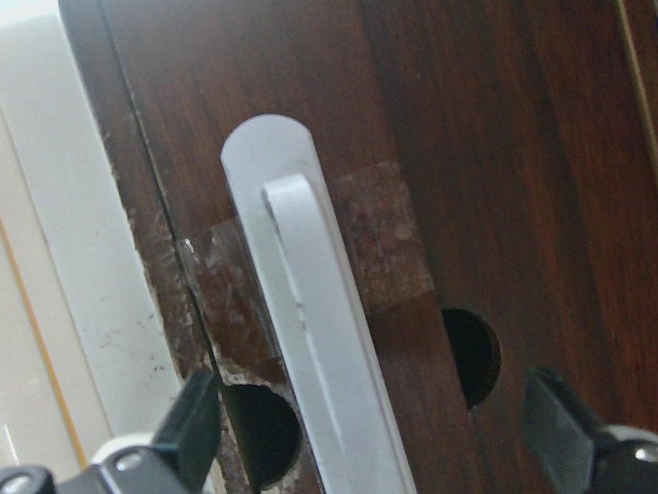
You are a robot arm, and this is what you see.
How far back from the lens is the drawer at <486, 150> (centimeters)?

18.6 centimeters

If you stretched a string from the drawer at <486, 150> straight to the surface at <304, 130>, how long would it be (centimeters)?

7.0 centimeters

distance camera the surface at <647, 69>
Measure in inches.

7.6 inches

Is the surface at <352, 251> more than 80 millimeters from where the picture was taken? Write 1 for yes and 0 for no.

1

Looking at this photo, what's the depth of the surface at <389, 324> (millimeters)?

175 millimeters

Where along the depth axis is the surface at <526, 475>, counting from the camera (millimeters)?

194 millimeters

